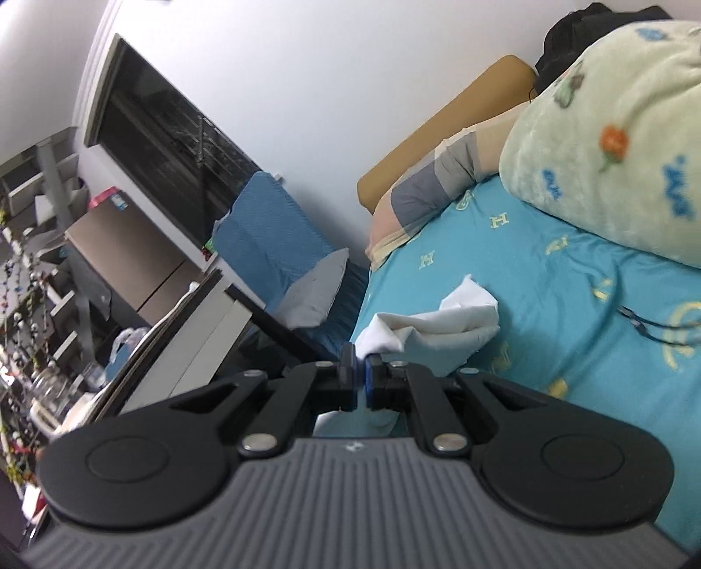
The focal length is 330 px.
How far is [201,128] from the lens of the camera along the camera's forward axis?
146.3 cm

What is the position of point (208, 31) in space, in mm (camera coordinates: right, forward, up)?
(-662, 1041, 1082)

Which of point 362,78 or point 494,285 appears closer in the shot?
point 494,285

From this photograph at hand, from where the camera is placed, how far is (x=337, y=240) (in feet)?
5.174

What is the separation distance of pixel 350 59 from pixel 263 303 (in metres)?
1.495

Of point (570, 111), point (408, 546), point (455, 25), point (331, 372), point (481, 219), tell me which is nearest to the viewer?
point (408, 546)

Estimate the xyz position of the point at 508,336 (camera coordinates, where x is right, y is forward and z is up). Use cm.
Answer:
(20.3, 39.6, -8.4)

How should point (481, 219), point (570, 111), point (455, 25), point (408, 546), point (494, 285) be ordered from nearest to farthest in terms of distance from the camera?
point (408, 546) → point (570, 111) → point (494, 285) → point (481, 219) → point (455, 25)

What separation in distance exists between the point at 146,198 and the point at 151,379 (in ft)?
5.570

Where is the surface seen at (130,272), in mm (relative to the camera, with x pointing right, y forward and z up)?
(-1364, 1628, 3)

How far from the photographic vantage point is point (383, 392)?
0.308 feet

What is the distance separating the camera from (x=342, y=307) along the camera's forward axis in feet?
4.028

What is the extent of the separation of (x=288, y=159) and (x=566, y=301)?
1.297m

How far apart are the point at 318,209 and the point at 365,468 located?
4.926 ft

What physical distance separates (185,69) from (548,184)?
62.69 inches

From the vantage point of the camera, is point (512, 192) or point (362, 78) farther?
point (362, 78)

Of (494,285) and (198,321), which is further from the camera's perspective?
(198,321)

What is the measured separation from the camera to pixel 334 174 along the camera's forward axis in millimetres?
1367

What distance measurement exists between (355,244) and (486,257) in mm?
1025

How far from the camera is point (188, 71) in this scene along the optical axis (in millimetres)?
1184

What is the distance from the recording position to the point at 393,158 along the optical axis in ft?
3.752

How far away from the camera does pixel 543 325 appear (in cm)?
36.2

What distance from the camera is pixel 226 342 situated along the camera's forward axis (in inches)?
35.49
